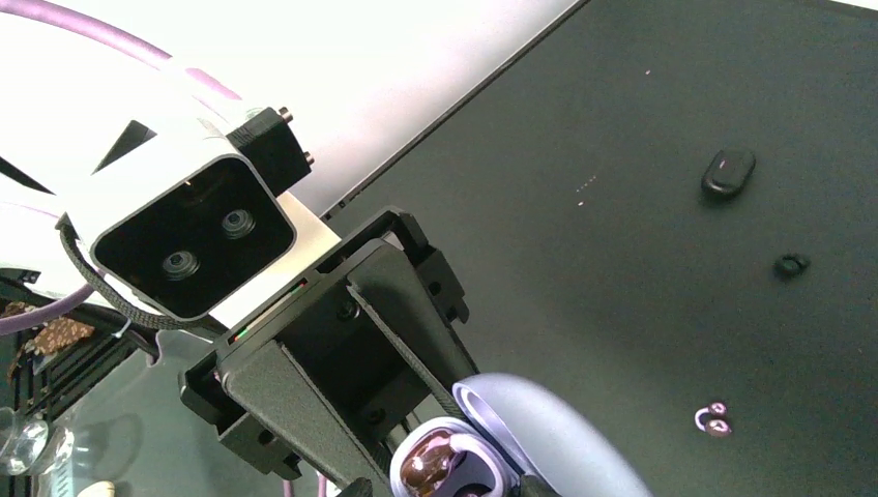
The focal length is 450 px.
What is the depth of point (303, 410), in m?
0.127
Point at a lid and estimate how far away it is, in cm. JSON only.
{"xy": [537, 429], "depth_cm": 9.7}
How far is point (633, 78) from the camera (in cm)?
61.5
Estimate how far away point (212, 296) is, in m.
0.126
